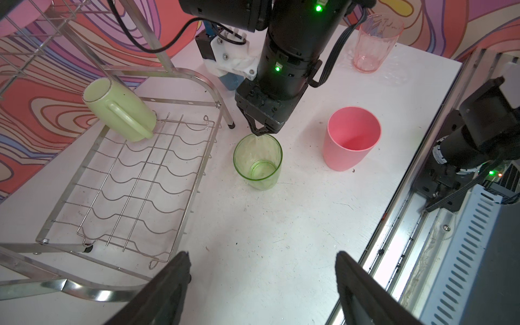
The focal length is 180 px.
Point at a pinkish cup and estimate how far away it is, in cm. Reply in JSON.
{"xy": [353, 134], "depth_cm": 34.2}
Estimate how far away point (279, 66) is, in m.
0.177
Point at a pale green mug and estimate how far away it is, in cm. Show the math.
Position in the image: (112, 102)
Endpoints: (107, 125), (134, 94)
Size in the image = √((134 - 107)² + (125 - 94)²) = 41 px
Actual size ≈ 7.5 cm
Depth = focal length × actual size / size in the image = 180 × 7.5 / 41 = 32.9 cm
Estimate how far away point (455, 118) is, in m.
0.360
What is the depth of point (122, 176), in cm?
43.2
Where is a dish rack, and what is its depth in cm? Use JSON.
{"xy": [122, 209], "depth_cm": 39.8}
